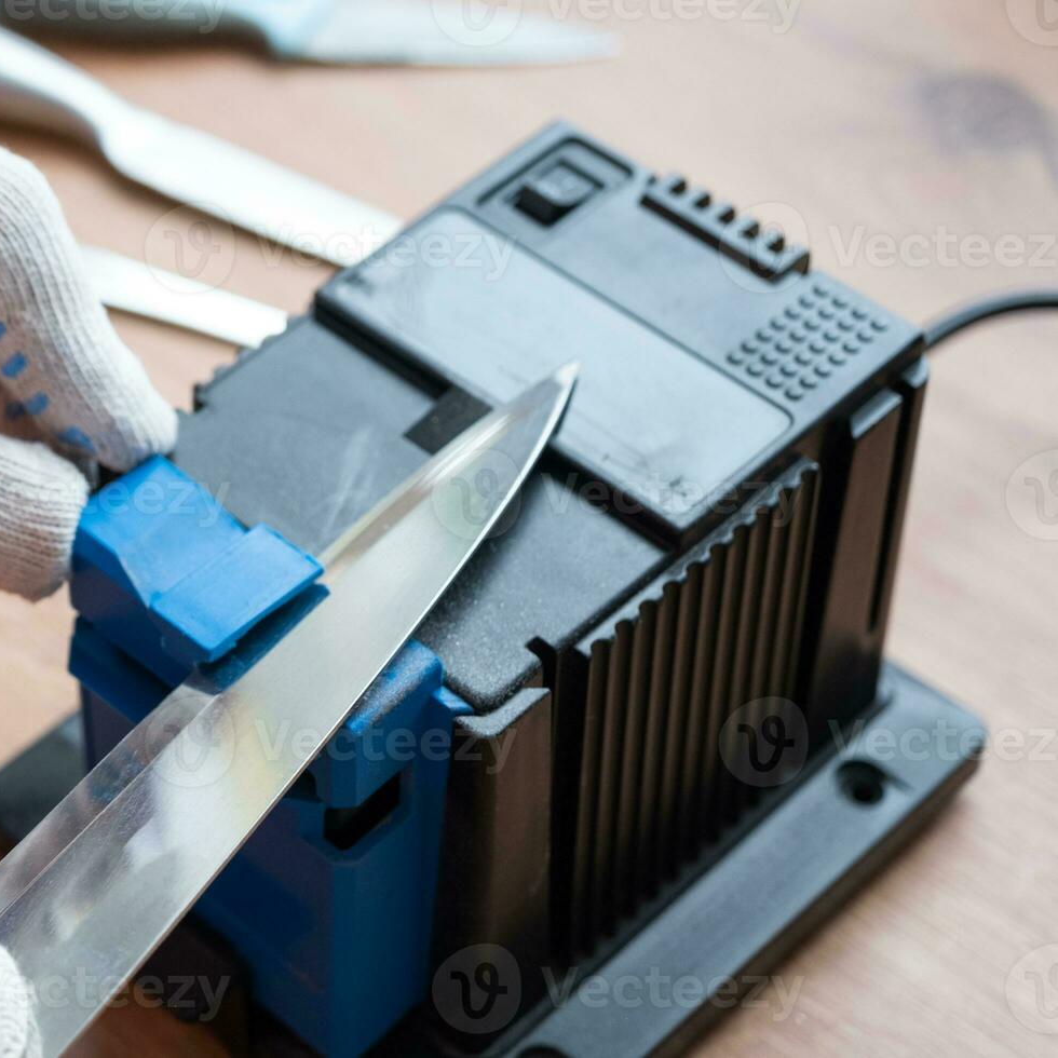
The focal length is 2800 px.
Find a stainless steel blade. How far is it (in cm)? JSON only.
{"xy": [246, 188], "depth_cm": 73.2}
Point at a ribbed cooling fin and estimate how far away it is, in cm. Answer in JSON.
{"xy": [680, 703], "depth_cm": 57.7}
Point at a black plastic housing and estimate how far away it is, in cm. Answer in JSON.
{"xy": [619, 517], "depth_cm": 55.8}
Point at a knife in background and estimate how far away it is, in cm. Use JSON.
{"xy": [179, 300], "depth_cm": 71.0}
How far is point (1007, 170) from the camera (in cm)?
74.4
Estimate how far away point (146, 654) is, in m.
0.55
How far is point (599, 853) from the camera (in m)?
0.58
